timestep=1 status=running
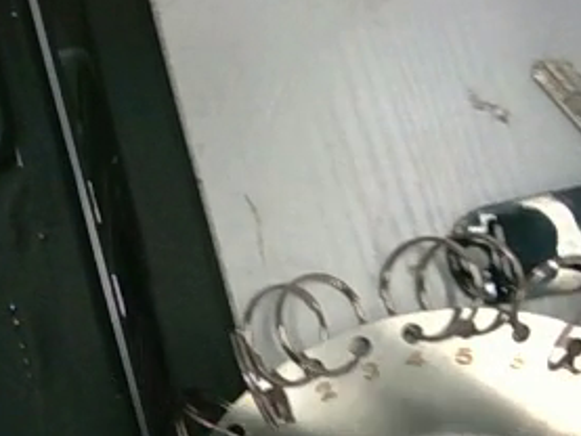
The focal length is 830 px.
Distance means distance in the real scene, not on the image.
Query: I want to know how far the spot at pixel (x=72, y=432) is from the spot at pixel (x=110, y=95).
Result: 7.6cm.
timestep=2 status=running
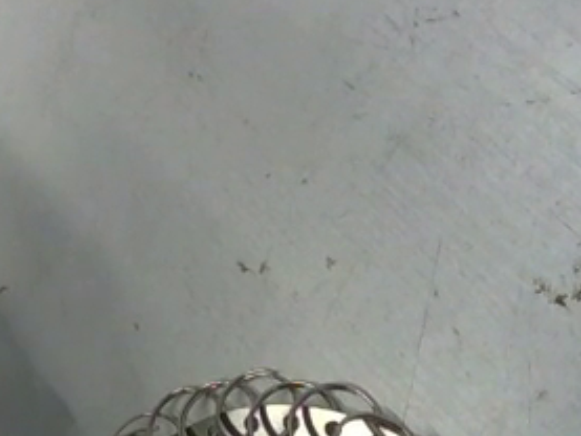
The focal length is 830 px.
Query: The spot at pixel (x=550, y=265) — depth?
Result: 17.9cm.
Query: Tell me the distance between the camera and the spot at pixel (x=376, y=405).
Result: 19.5cm.
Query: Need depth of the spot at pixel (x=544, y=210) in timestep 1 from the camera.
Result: 18.0cm.
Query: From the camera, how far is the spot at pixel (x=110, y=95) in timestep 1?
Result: 18.0cm.
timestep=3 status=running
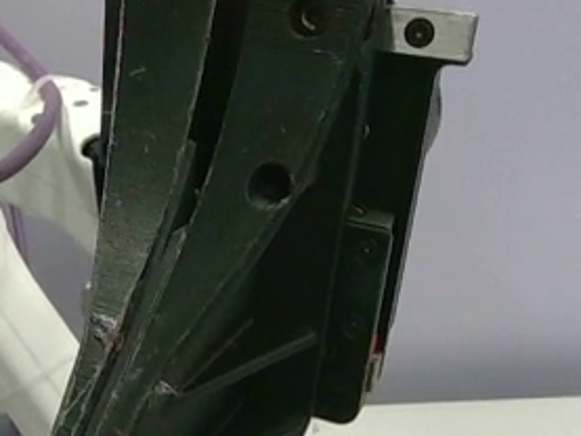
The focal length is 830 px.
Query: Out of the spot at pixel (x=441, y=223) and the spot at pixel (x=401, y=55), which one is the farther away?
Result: The spot at pixel (x=441, y=223).
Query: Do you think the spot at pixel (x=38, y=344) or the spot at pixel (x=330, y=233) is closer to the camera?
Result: The spot at pixel (x=330, y=233).
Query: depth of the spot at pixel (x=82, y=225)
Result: 34.1cm.
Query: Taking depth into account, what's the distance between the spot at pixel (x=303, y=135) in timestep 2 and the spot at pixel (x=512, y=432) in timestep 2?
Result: 8.6cm.
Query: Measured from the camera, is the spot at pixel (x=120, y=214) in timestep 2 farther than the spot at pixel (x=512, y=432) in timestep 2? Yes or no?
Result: Yes.
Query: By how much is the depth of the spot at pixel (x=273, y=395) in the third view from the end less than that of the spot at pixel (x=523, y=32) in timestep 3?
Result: 47.5cm.
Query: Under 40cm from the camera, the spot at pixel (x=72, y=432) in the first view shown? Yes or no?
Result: Yes.
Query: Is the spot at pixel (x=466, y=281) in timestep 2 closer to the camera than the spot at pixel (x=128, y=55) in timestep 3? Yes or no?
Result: No.
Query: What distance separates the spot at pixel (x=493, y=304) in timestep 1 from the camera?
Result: 18.0cm.
